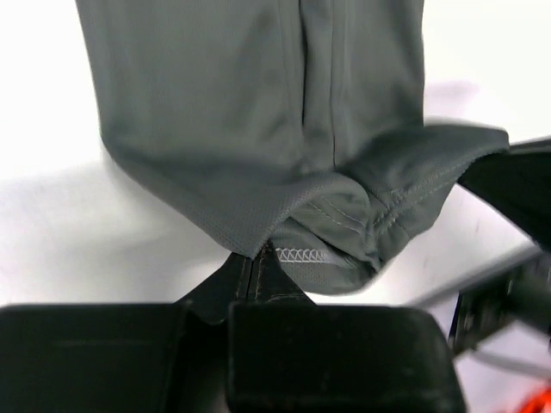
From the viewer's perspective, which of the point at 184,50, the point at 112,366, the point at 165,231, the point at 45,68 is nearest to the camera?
the point at 112,366

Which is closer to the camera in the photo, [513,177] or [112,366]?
[112,366]

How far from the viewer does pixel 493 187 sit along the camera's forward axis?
0.186 meters

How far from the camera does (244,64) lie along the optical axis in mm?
199

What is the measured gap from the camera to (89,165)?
0.588 feet

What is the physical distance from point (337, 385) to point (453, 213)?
14.06 inches

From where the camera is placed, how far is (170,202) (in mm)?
176

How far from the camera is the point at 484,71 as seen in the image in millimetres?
299

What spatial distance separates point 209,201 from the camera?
0.159m

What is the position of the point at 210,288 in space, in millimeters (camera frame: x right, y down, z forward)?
(-16, 21, 90)

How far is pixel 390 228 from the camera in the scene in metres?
0.193

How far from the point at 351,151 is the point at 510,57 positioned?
20.4 cm

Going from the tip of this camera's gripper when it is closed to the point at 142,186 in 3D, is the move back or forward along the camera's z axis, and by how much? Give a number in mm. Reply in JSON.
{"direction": "forward", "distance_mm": 36}

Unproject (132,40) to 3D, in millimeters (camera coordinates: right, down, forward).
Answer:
(-69, -86, 169)

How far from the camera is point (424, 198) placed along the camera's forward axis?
0.193 m

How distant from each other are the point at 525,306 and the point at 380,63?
35.3cm

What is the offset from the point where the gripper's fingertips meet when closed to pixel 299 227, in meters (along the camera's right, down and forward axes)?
(0.020, -0.008, 0.016)

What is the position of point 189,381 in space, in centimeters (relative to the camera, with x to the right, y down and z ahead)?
(-1.1, 2.4, 4.6)

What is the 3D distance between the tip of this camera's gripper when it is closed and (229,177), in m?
0.060

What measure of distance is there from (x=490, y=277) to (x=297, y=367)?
18.00 inches

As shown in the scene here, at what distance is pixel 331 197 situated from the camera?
0.560 ft

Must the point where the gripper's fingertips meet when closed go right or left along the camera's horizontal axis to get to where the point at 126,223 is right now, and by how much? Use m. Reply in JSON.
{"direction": "left", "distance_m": 0.078}

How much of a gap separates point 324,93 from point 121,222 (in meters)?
0.150

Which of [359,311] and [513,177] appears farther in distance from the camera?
[513,177]

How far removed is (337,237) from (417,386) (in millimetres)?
146

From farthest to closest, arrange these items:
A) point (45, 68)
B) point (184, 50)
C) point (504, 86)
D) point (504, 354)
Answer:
point (504, 354)
point (504, 86)
point (184, 50)
point (45, 68)

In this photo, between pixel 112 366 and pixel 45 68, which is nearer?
pixel 112 366
